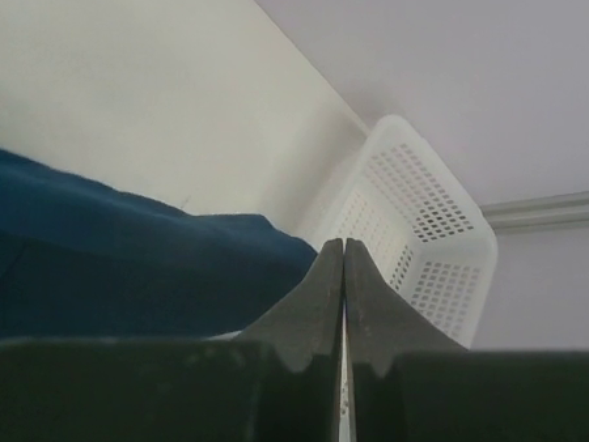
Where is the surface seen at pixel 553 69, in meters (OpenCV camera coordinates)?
(0.252, -0.148, 0.470)

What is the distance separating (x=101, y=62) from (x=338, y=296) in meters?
0.456

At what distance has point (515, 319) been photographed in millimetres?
584

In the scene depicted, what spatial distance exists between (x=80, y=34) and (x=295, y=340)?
478 mm

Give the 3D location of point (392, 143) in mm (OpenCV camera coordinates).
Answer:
(114, -91, 585)

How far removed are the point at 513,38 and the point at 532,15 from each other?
0.031 metres

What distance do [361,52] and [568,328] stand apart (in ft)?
1.255

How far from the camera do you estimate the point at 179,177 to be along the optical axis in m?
0.519

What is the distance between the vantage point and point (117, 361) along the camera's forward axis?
3.5 centimetres

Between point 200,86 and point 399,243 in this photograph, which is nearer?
point 200,86

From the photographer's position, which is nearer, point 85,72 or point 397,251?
point 85,72

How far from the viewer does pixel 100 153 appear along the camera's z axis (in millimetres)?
476

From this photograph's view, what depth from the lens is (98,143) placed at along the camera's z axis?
47.6cm

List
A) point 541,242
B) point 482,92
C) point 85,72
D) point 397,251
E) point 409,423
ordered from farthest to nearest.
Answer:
1. point 397,251
2. point 541,242
3. point 482,92
4. point 85,72
5. point 409,423

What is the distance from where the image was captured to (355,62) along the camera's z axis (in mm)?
594

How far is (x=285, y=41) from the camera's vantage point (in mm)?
615

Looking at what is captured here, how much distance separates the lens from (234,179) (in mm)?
556

